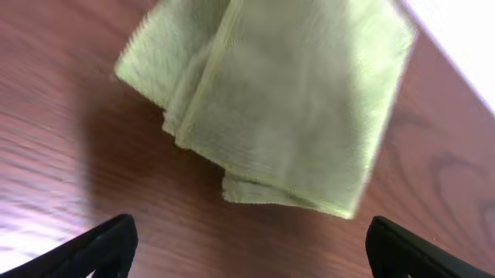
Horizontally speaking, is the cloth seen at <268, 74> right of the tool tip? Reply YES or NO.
YES
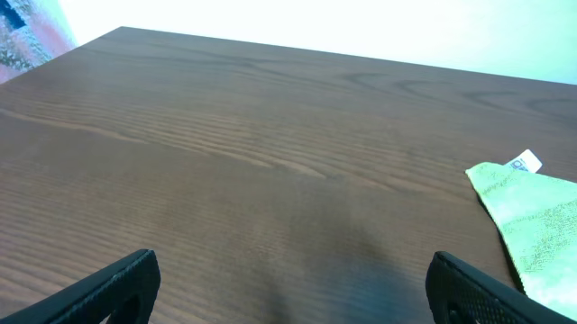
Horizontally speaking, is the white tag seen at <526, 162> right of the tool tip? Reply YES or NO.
YES
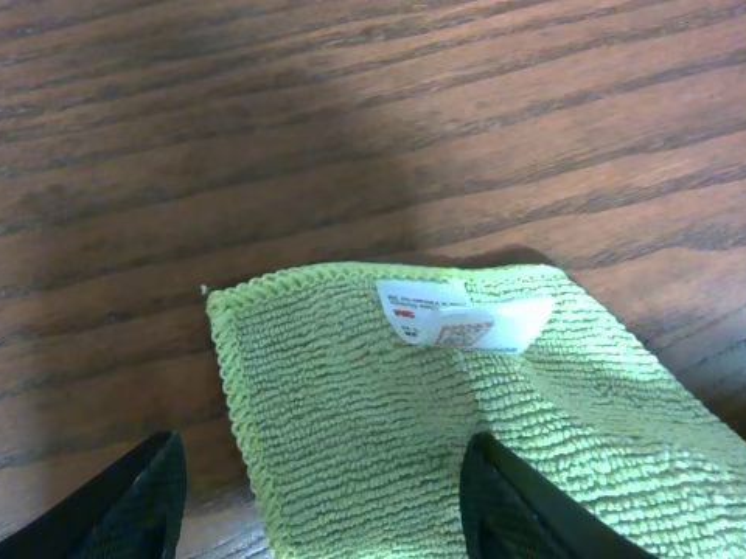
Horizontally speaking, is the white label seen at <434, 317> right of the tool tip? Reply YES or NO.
YES
